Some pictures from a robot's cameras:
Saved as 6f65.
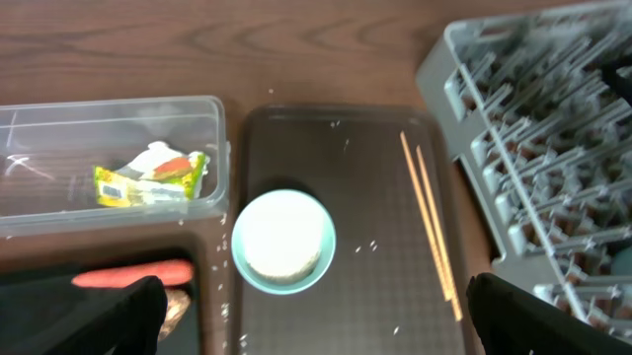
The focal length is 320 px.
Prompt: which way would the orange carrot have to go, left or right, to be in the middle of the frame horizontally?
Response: right

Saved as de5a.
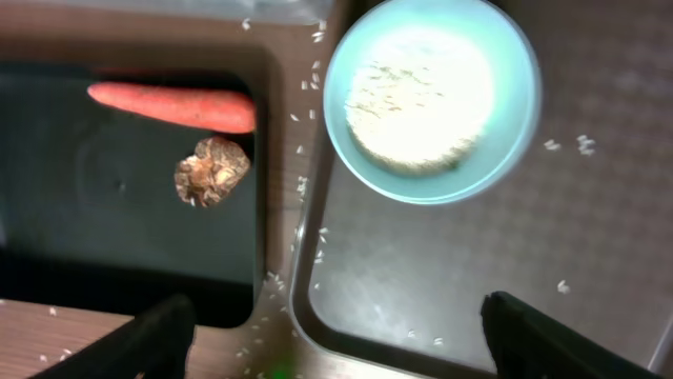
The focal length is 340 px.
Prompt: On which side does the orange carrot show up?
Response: left

